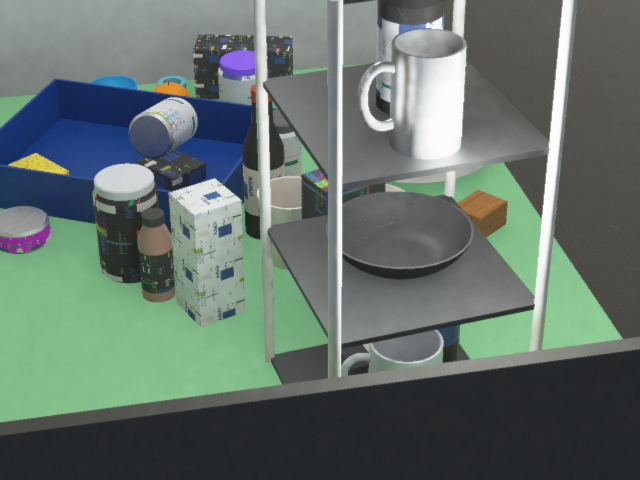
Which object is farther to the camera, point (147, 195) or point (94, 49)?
point (94, 49)

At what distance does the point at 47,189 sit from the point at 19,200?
0.06 metres

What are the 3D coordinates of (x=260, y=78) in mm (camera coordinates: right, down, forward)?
(-67, -181, 1527)

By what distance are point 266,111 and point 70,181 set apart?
55.0cm

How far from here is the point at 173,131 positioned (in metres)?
2.09

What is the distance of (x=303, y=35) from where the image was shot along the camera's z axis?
2621 millimetres

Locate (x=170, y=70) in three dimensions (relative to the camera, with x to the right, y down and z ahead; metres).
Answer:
(-0.286, -0.324, 2.601)

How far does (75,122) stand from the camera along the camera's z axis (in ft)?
7.57

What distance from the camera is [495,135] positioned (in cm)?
141.7

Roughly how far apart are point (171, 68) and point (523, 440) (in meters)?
1.39

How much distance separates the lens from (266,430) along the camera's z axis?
1342 mm

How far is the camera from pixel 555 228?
3.31m

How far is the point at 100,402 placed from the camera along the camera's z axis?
1672 millimetres

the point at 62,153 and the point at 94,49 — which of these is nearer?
the point at 62,153

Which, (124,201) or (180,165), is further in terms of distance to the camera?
(180,165)

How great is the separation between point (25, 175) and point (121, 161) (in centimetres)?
20.6

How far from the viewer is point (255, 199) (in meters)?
1.96
